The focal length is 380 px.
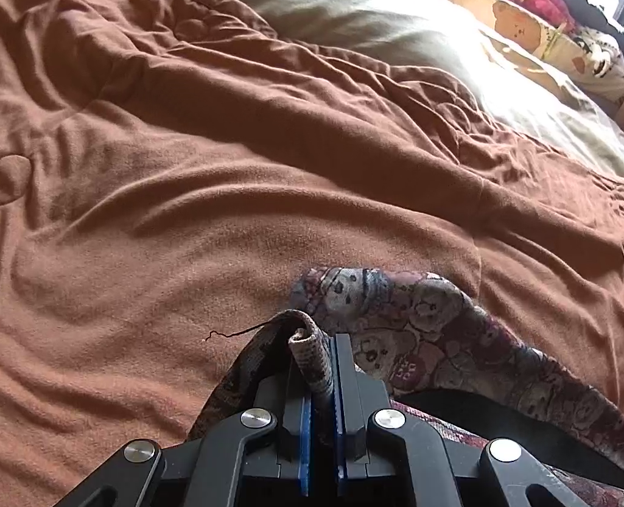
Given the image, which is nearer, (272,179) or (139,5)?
(272,179)

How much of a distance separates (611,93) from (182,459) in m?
1.601

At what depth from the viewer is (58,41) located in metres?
0.318

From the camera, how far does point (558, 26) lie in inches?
37.66

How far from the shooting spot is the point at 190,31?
45.2 cm

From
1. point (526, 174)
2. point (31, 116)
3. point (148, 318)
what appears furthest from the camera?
point (526, 174)

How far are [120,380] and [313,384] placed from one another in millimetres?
158

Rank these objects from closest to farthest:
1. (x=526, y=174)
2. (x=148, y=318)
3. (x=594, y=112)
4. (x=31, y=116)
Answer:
(x=148, y=318) → (x=31, y=116) → (x=526, y=174) → (x=594, y=112)

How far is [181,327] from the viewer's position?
221 millimetres

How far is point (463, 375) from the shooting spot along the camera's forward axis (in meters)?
0.235

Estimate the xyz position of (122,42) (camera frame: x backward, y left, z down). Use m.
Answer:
(-0.352, 0.227, -0.249)

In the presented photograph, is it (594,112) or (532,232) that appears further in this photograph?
(594,112)

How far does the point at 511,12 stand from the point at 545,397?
1270 millimetres

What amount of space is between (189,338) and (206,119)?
8.26 inches

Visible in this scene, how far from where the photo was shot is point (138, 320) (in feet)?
0.710

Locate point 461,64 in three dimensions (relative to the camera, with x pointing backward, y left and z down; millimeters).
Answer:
(-532, -248, -314)

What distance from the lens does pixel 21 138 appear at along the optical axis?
26.4 centimetres

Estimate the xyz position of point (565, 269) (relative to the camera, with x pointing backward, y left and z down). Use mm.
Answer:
(-304, -246, 17)

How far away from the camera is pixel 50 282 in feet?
0.707

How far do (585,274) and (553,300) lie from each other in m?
0.090

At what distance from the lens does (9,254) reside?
216 mm

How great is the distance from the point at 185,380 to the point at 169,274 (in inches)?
2.90
